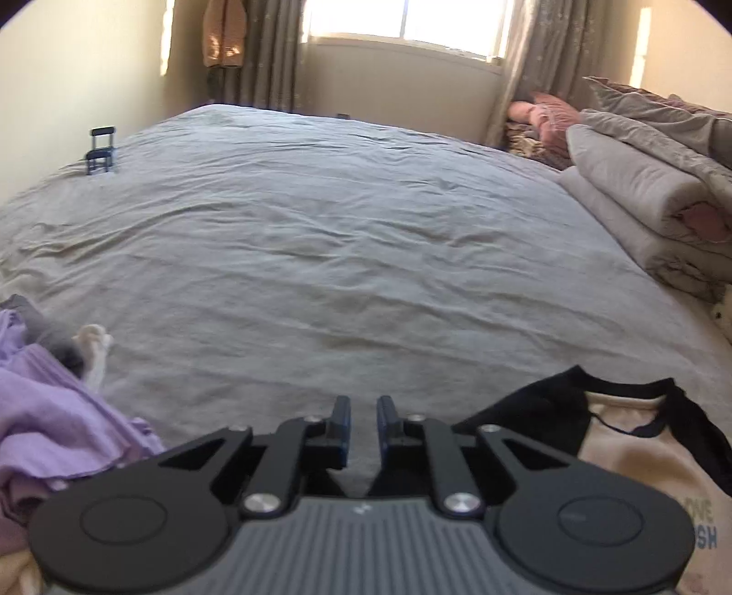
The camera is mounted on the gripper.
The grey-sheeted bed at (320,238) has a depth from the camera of 40 cm.
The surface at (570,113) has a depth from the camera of 127 cm.
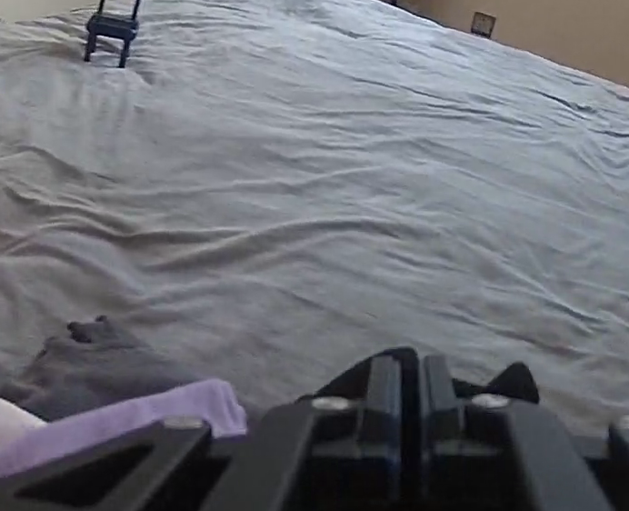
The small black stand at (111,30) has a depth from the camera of 88 cm.
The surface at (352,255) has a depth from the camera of 57 cm.
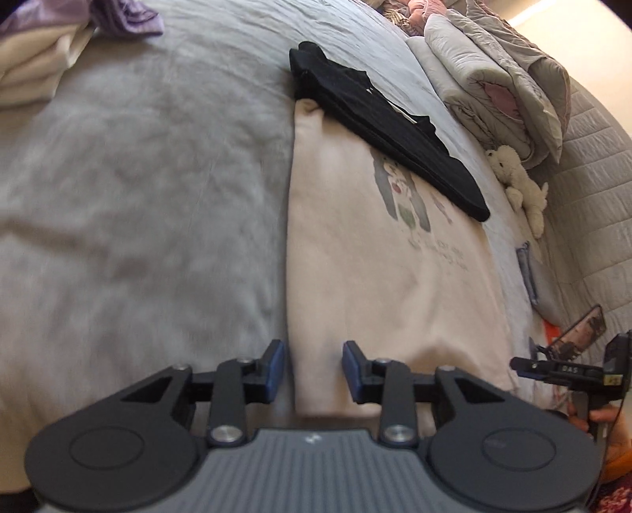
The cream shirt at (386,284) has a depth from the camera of 23 cm.
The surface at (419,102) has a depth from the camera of 55 cm.
